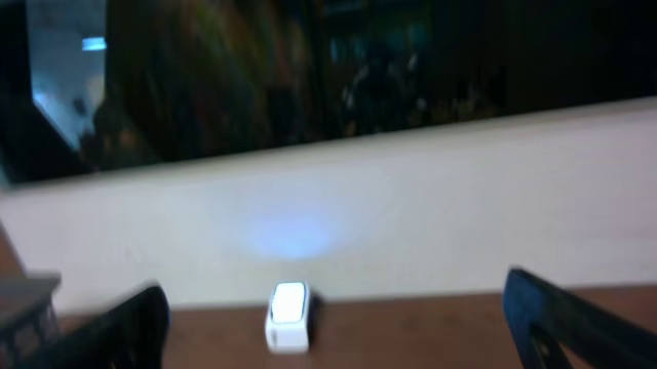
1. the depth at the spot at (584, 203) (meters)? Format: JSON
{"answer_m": 0.653}
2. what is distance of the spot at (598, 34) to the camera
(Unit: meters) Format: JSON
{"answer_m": 0.619}
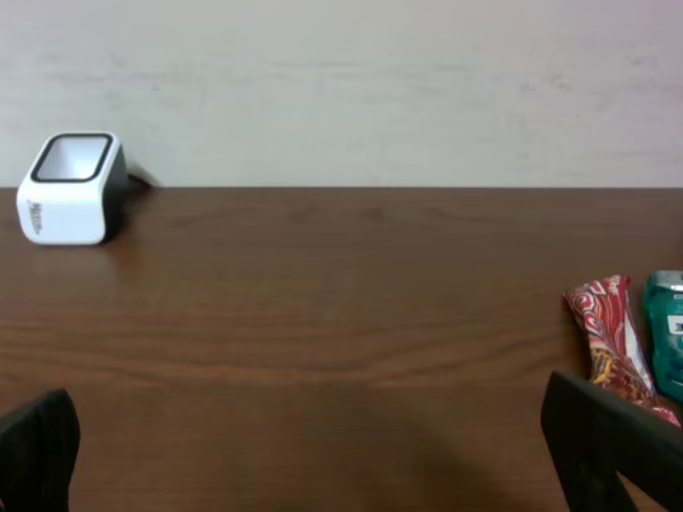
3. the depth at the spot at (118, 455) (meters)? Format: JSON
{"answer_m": 0.263}
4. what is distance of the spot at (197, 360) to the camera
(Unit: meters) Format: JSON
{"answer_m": 0.335}
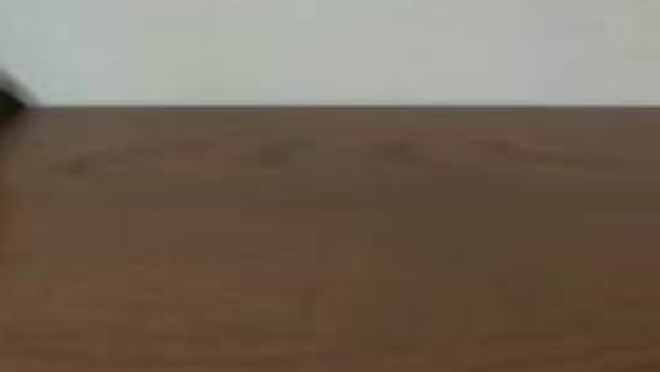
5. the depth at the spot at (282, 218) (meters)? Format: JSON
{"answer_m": 0.474}
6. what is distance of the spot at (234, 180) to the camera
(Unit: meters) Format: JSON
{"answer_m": 0.511}
